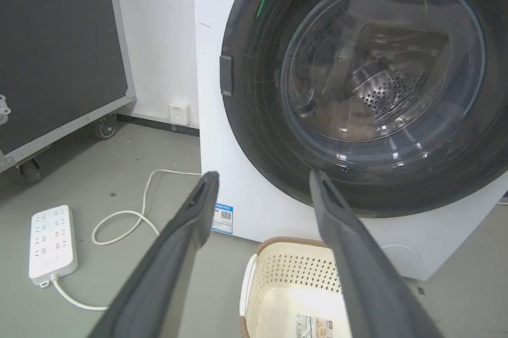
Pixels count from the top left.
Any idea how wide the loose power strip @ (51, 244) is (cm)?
11 cm
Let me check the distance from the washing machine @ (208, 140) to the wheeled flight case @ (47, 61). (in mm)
673 mm
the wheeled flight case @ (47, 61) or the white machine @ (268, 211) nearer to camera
the white machine
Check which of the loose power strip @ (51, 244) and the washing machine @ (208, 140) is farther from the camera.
the loose power strip
